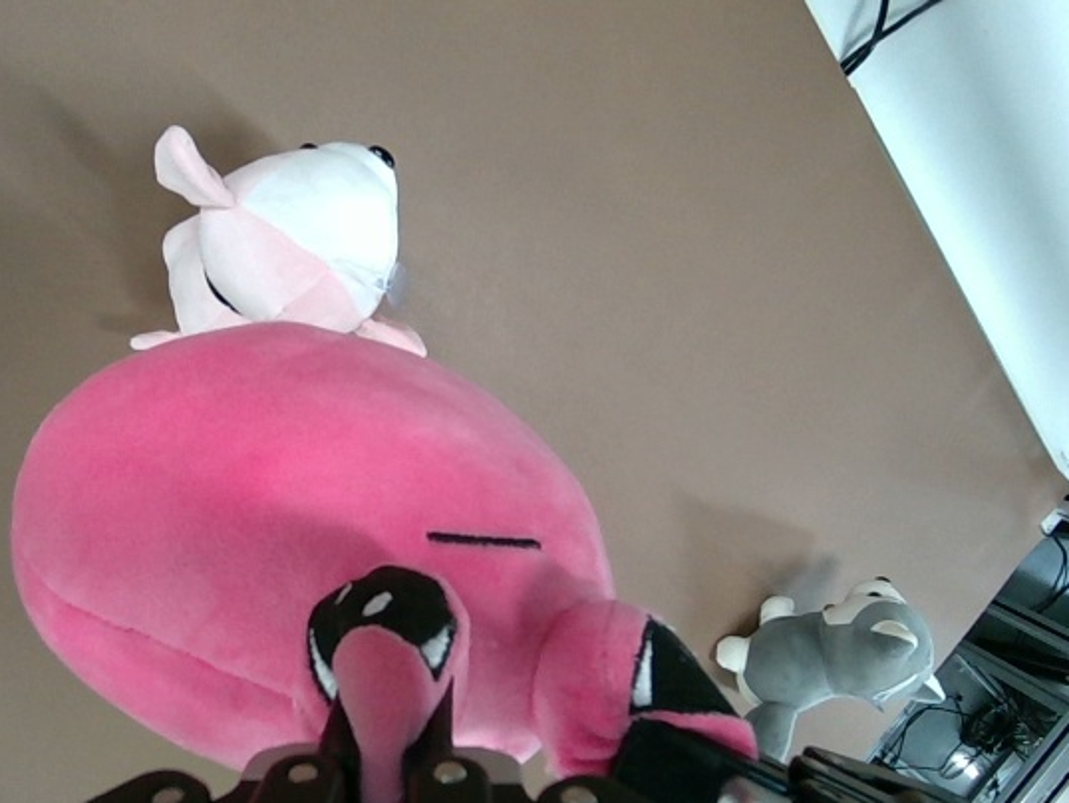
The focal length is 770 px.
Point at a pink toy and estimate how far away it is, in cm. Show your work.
Location: (275, 519)
Endpoints: (72, 395), (610, 756)
Size in the image = sqrt((610 - 72)**2 + (756 - 395)**2) = 648 px
True size ~ 16.6 cm
Depth = focal length * true size / size in the image = 770 * 16.6 / 648 = 19.7 cm
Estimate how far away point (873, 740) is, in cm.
105.9
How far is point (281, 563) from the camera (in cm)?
18.2
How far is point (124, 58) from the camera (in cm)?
45.2
